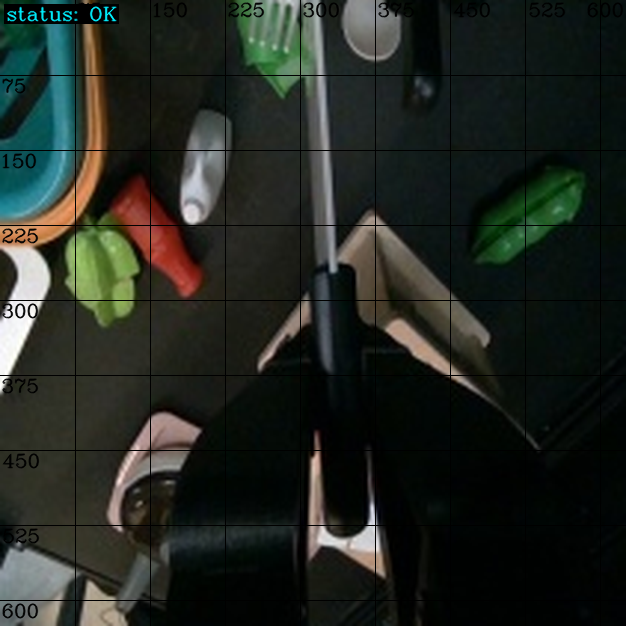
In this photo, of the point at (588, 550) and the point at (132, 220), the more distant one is the point at (588, 550).
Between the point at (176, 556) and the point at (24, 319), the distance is fourteen inches.
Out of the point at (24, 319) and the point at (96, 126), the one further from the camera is the point at (24, 319).
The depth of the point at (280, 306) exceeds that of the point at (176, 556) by thirteen inches.
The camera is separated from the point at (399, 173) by fourteen inches.
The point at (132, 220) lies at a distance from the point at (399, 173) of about eight inches.
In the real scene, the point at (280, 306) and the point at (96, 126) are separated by eight inches, point to point.
